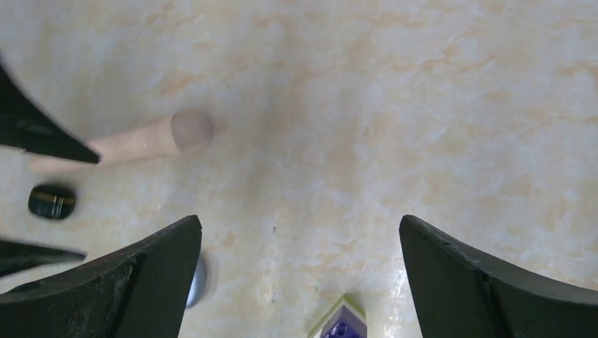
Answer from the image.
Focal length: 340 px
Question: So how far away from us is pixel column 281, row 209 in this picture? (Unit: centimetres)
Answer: 39.7

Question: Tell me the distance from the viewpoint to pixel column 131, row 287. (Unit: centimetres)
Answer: 8.9

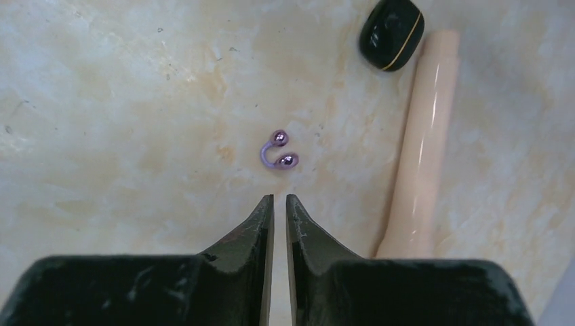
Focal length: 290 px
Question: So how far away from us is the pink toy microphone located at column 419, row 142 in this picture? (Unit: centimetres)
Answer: 23.9

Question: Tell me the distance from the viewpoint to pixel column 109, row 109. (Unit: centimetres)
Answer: 18.1

